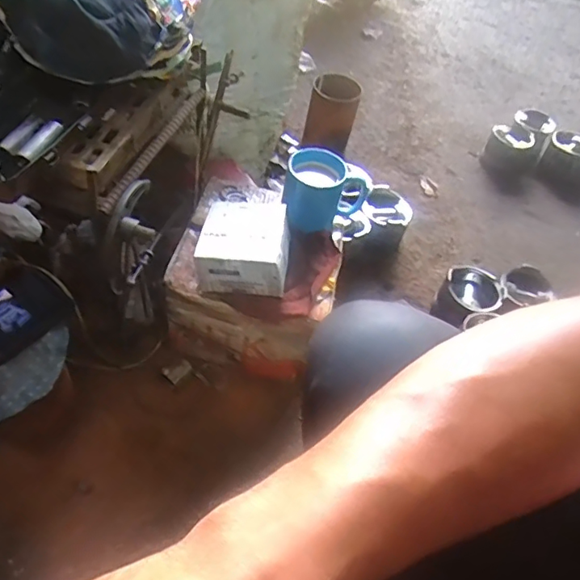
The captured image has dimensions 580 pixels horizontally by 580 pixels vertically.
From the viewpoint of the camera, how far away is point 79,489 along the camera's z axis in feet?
2.150

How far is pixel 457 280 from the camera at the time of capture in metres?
0.885

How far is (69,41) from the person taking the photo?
501mm

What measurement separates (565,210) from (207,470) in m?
0.926

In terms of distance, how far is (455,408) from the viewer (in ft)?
0.803

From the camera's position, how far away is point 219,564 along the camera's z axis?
19.9 cm

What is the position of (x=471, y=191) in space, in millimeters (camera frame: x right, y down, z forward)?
(391, -214, 1137)

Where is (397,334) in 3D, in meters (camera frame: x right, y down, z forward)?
(0.066, 0.027, 0.327)

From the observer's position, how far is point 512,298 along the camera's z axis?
0.861m

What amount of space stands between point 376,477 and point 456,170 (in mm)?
1073

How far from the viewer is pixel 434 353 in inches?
10.99

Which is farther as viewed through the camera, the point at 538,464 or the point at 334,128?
the point at 334,128

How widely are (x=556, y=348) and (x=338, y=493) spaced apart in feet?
0.429

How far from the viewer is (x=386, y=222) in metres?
0.932

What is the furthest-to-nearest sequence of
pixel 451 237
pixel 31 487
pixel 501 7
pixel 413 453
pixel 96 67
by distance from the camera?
1. pixel 501 7
2. pixel 451 237
3. pixel 31 487
4. pixel 96 67
5. pixel 413 453

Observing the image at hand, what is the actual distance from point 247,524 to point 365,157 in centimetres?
104.5

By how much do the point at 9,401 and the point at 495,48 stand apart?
163.6 cm

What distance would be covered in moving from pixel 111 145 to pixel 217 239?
17.0 cm

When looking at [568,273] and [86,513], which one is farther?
[568,273]

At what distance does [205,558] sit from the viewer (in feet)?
0.662

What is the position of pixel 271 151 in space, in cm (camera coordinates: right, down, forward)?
(-3.9, -29.4, 108.8)

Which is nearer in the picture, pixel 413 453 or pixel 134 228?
pixel 413 453

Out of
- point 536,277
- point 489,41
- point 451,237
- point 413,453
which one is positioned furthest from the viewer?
point 489,41
